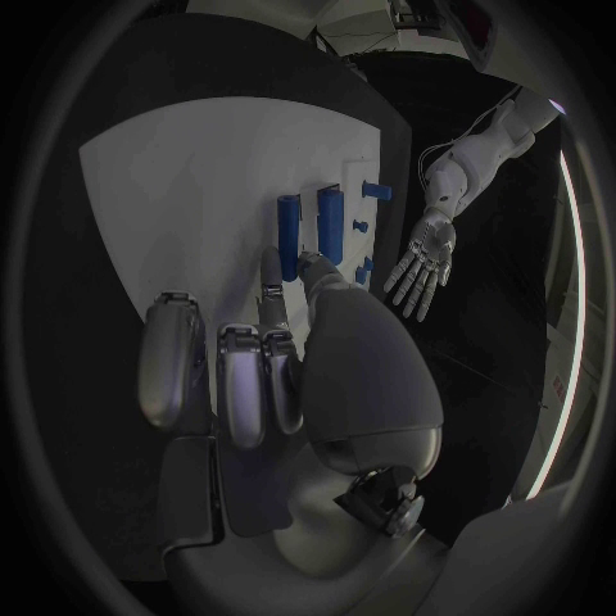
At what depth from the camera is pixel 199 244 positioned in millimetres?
97

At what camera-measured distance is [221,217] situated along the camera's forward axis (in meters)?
0.103

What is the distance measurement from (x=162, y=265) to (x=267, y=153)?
99 millimetres

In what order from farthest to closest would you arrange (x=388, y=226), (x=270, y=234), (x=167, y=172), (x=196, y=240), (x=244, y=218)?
(x=388, y=226)
(x=270, y=234)
(x=244, y=218)
(x=196, y=240)
(x=167, y=172)

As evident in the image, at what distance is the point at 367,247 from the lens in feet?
1.062

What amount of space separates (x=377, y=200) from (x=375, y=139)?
10.4 centimetres

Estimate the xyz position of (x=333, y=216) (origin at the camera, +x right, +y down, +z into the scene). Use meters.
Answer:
(0.027, -0.068, 0.150)

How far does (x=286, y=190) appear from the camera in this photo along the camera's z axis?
138 millimetres

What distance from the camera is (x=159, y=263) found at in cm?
8.0

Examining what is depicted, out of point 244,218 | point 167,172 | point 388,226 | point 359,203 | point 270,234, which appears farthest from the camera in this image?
point 388,226

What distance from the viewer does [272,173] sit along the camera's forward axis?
0.400 ft

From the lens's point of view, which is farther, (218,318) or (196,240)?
(218,318)

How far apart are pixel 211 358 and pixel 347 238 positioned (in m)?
0.211

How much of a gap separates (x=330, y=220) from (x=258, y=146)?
0.265 feet

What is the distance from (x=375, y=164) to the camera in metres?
0.255

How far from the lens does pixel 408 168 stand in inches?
20.34

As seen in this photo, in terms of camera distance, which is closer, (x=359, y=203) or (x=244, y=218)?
(x=244, y=218)

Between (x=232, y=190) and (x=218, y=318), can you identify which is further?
(x=218, y=318)

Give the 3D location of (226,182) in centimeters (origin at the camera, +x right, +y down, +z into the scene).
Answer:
(-5.1, -6.7, 9.7)

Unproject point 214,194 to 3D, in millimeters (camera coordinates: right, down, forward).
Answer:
(-57, -59, 94)

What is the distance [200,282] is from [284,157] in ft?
0.343

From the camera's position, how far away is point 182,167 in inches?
2.87

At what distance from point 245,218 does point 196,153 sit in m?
0.051
